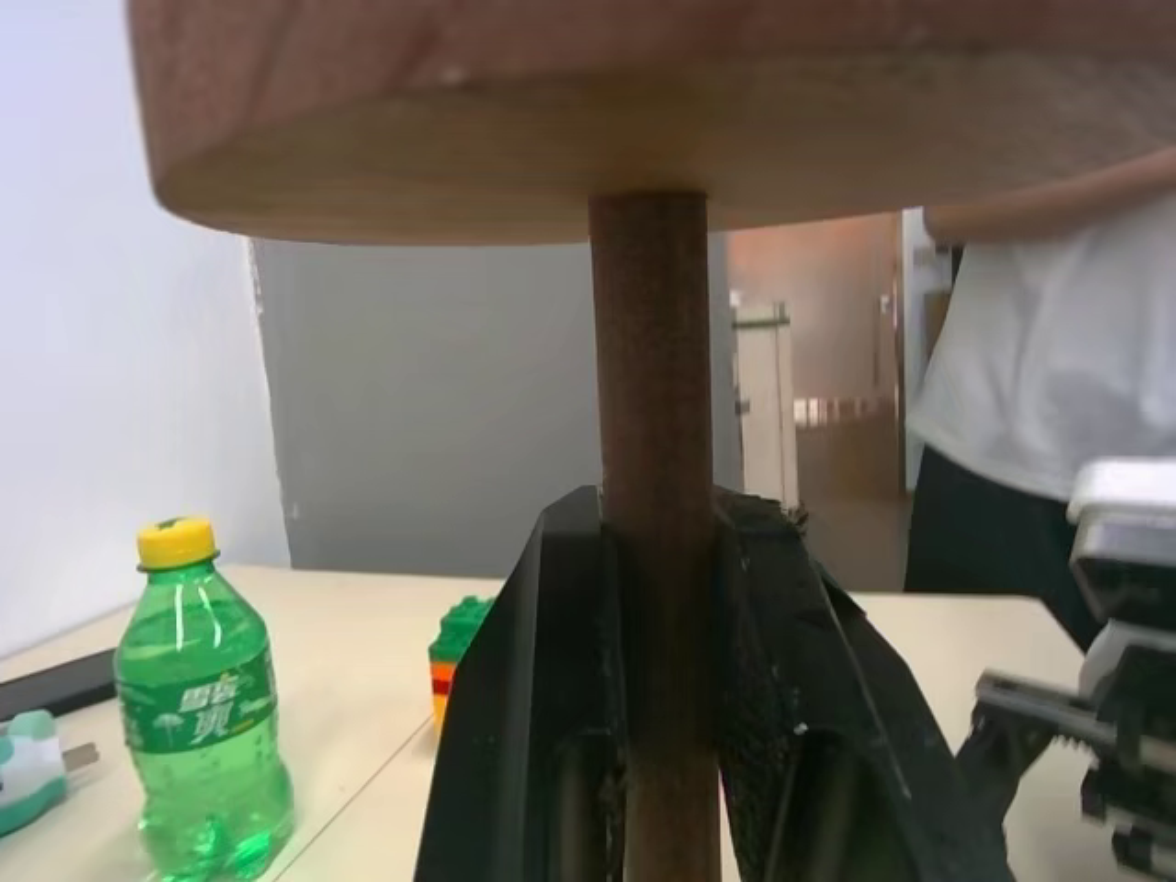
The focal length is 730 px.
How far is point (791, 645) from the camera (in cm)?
6.3
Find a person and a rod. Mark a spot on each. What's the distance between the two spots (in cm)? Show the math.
Person: at (1046, 348), depth ≈ 69.1 cm
Rod: at (649, 368), depth ≈ 7.5 cm
Offset in the image plane ≈ 44.3 cm
Depth offset = 69.1 - 7.5 = 61.6 cm
Distance = √(offset in the image plane² + depth offset²) = √(44.3² + 61.6²) = 75.9 cm
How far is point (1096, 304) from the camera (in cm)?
66.5
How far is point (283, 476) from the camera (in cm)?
86.5
